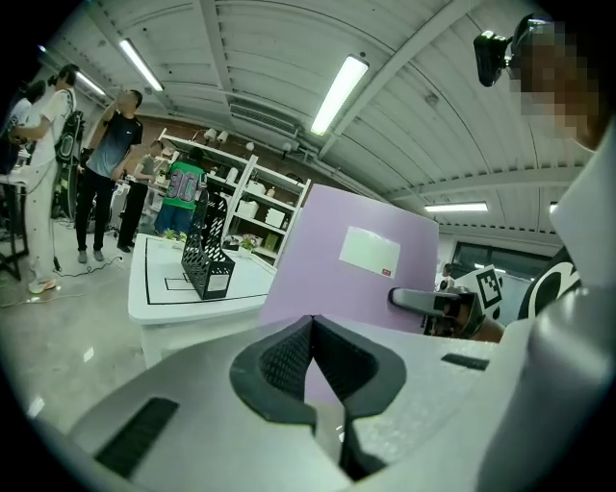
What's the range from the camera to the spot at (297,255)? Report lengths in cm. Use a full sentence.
In camera coordinates, the spot at (297,255) has a depth of 22.0 cm.
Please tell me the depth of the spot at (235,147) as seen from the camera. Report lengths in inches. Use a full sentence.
From the viewpoint of this photo, the spot at (235,147) is 103.9 in away.
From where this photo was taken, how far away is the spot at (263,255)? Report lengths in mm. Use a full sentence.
Relative to the camera, the spot at (263,255) sits at a depth of 2811 mm.
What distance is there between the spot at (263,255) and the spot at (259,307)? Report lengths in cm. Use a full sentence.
The segment joining the spot at (263,255) and the spot at (259,307) has a length of 242.1 cm.
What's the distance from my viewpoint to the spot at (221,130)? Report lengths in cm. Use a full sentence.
Seen from the camera, the spot at (221,130) lies at a depth of 240.2 cm.
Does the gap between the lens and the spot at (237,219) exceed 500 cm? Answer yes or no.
No.
